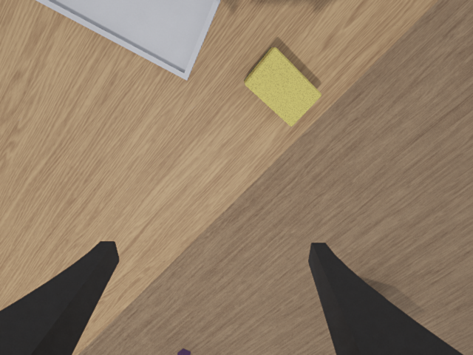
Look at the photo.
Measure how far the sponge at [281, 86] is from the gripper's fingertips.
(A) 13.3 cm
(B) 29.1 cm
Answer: (B) 29.1 cm
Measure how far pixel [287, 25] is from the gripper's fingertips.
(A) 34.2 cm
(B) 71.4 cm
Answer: (A) 34.2 cm
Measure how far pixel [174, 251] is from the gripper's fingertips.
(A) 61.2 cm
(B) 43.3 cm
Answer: (B) 43.3 cm
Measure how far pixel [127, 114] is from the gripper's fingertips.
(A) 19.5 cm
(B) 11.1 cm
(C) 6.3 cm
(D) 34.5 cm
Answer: (D) 34.5 cm
